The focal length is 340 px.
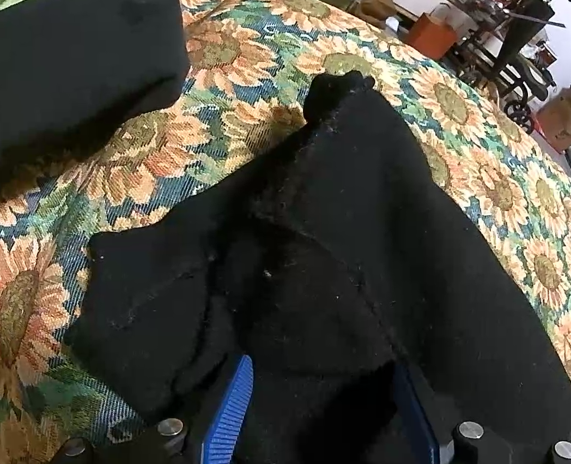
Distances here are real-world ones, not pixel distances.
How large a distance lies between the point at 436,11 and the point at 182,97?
1915 mm

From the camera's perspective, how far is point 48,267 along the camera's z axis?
11.0 centimetres

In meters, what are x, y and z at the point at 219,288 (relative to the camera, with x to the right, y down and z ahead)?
(-0.023, 0.019, 0.114)

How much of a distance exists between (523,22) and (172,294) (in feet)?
5.99

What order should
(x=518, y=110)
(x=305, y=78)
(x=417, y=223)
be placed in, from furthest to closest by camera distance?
(x=518, y=110) > (x=305, y=78) > (x=417, y=223)

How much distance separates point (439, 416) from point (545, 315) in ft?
0.61

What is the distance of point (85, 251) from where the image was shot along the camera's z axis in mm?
113

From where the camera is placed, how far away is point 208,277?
0.12 meters

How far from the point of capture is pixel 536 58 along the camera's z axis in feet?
4.76

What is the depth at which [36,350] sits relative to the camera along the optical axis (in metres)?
0.09

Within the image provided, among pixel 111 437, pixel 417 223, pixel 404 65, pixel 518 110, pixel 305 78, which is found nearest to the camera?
pixel 111 437

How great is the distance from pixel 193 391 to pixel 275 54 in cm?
18.4

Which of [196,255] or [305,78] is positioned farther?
[305,78]

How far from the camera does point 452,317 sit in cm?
11.2

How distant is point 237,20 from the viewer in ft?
0.63

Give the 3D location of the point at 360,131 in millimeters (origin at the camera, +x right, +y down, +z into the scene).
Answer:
(30, -42, 131)

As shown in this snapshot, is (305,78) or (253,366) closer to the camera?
(253,366)

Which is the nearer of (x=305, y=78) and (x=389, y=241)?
(x=389, y=241)

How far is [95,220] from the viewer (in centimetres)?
11.8

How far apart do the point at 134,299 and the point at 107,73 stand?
89 millimetres

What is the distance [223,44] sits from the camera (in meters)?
0.18

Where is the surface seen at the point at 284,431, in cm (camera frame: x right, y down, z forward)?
(-0.2, 6.5, 9.7)

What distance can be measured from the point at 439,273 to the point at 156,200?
11.5cm
